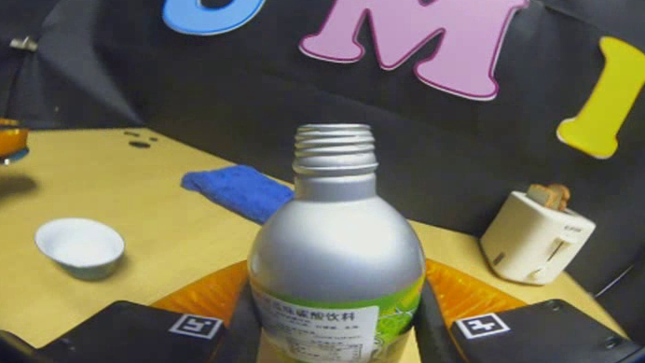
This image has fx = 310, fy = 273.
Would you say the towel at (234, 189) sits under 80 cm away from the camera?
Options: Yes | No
Yes
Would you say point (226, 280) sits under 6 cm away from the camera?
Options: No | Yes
No
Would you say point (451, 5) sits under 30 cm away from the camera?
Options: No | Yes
No
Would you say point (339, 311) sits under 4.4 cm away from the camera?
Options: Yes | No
No
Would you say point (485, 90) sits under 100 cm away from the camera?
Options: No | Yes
Yes
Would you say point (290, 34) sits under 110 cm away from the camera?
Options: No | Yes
Yes
